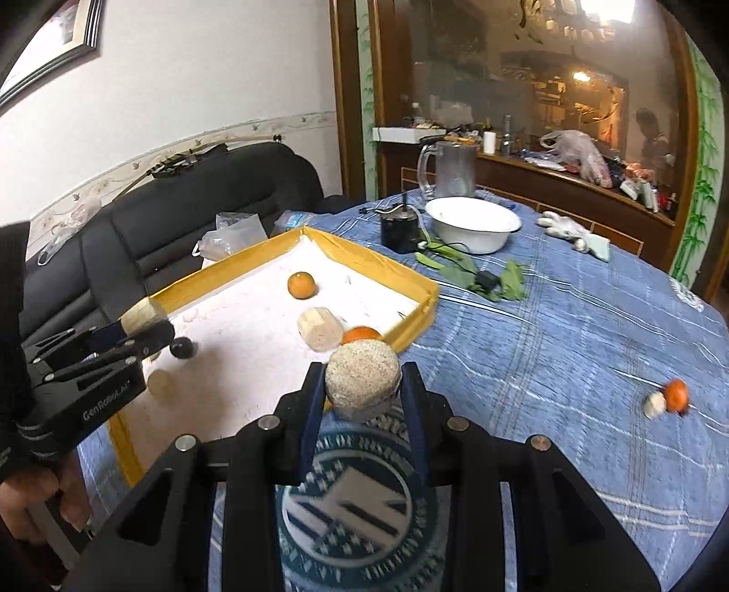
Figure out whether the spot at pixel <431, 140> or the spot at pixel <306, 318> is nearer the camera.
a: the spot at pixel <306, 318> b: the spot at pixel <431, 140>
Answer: a: the spot at pixel <306, 318>
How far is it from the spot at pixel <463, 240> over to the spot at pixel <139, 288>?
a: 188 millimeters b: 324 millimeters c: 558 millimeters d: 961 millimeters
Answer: d: 961 millimeters
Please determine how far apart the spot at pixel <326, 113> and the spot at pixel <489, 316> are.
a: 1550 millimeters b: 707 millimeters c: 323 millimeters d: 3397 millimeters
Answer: a: 1550 millimeters
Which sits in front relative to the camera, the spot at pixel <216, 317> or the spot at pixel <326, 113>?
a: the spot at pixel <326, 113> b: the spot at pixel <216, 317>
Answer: b: the spot at pixel <216, 317>
